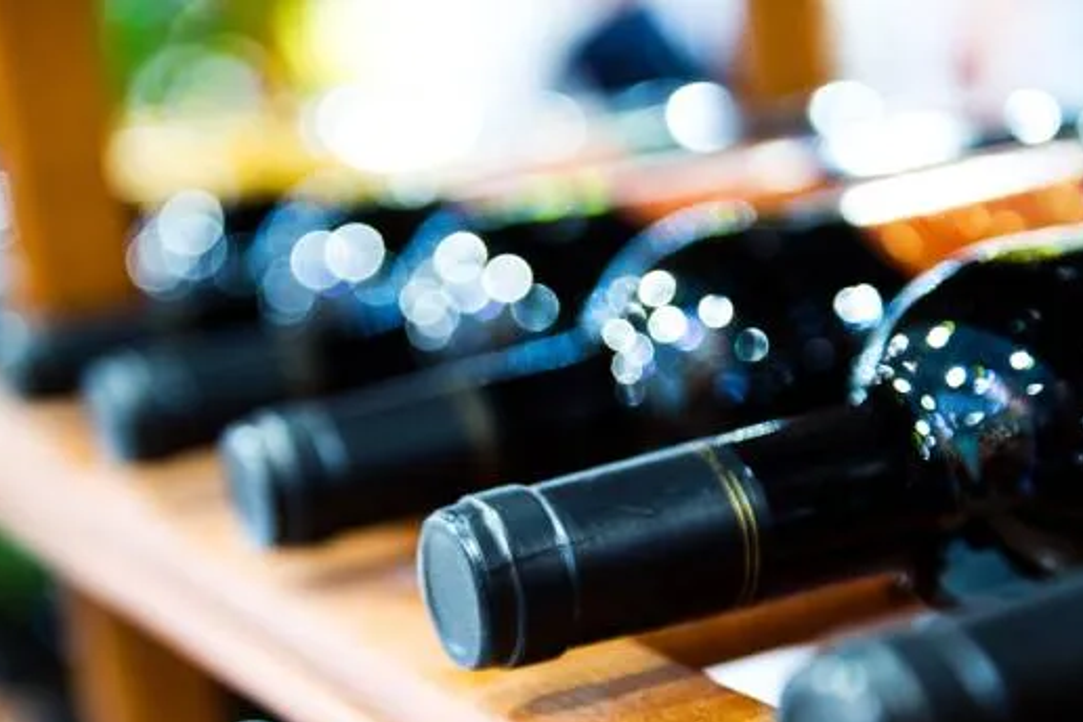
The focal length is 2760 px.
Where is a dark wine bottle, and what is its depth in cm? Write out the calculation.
Pixel: (387, 301)
Edge pixels: (97, 414), (815, 175)
Apparent size = sqrt((815 - 97)**2 + (414 - 175)**2) = 757 px
Physical size ~ 17.7 cm
Distance = focal length * physical size / apparent size = 2760 * 17.7 / 757 = 64.5 cm
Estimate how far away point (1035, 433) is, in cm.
47.4
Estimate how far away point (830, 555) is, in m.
0.48
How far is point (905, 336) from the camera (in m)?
0.49
